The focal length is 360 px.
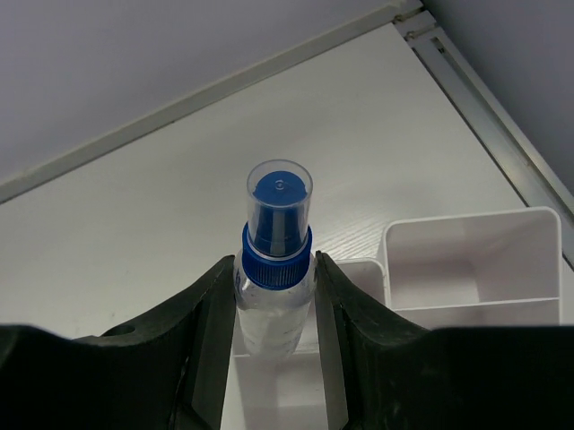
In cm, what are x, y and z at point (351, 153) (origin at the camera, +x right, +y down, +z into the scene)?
(6.3, -6.5, 36.2)

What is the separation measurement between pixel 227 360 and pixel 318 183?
258mm

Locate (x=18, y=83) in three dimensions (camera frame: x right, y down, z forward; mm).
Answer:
(-260, -129, 337)

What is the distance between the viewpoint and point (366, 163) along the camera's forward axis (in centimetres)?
35.6

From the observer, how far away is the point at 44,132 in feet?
1.30

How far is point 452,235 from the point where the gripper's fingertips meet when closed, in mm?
126

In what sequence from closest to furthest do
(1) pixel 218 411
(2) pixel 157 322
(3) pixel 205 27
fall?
(2) pixel 157 322 < (1) pixel 218 411 < (3) pixel 205 27

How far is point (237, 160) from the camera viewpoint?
1.241ft

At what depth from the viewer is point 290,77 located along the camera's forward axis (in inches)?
15.77

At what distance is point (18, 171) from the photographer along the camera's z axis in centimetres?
43.0

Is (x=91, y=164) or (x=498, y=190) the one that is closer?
(x=498, y=190)

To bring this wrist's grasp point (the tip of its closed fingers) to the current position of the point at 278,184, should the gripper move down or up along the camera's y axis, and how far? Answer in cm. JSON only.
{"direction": "up", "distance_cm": 2.9}

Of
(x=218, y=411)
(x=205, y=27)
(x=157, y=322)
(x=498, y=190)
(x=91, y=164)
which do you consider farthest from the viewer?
(x=91, y=164)

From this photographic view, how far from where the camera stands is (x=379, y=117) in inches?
14.55

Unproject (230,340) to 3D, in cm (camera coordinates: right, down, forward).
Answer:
(-2.0, 4.3, 12.3)

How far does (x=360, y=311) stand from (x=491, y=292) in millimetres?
238

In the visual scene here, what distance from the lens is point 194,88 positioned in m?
0.43

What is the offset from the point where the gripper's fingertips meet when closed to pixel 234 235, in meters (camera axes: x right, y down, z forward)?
(-0.049, -0.002, 0.205)

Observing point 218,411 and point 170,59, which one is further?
point 170,59

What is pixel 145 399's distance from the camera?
5.8 centimetres

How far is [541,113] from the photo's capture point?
0.34m

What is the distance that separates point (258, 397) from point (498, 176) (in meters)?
0.30

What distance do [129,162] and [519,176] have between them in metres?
0.41

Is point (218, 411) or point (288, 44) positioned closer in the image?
point (218, 411)

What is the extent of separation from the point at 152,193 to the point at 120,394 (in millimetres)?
355

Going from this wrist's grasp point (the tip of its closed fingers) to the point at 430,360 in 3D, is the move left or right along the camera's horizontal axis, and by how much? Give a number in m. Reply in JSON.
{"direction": "right", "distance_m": 0.020}

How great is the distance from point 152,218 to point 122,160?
83 millimetres
